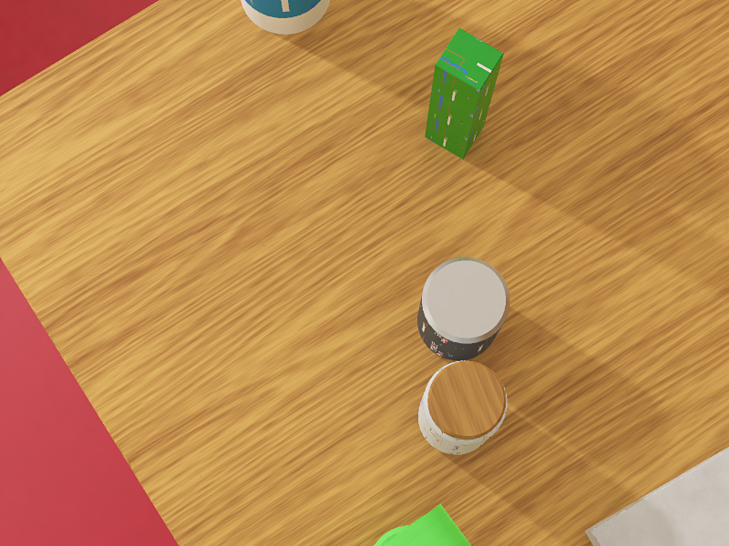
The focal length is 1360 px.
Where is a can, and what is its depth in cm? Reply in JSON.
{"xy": [462, 308], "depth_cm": 113.1}
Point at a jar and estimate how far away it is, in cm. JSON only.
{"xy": [462, 407], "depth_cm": 108.0}
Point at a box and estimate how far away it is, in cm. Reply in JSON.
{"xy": [462, 92], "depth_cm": 110.9}
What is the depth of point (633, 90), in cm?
128.6
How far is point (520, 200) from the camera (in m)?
1.264
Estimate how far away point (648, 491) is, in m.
1.209
